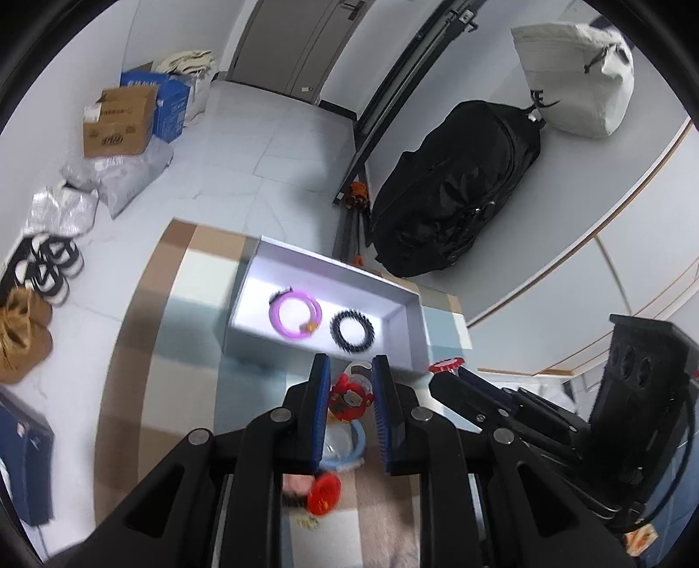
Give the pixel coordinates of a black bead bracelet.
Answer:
(351, 329)

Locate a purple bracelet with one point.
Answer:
[295, 316]

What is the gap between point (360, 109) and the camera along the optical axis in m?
1.93

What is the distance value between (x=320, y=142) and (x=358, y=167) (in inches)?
28.37

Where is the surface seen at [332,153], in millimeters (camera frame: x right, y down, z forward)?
(-98, -877, 1464)

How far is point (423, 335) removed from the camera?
0.867 feet

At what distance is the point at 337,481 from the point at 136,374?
0.19m

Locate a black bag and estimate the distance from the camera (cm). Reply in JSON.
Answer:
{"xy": [445, 192], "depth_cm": 44.8}

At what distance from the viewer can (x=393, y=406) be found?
8.7cm

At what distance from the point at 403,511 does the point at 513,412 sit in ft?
0.53

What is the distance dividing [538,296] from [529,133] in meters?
0.33

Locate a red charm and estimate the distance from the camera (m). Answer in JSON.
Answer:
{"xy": [349, 400], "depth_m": 0.122}

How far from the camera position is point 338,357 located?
207mm

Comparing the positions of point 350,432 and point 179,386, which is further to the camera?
point 350,432

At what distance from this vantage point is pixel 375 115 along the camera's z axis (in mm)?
1672

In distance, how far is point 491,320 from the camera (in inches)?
20.97

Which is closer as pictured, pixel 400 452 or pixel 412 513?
pixel 400 452

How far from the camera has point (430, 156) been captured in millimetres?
501

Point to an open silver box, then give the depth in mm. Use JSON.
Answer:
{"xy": [331, 264], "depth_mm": 261}

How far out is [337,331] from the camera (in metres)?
0.29

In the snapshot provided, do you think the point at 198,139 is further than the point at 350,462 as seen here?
Yes

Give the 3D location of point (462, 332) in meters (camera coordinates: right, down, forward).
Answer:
(0.178, 0.054, 0.394)
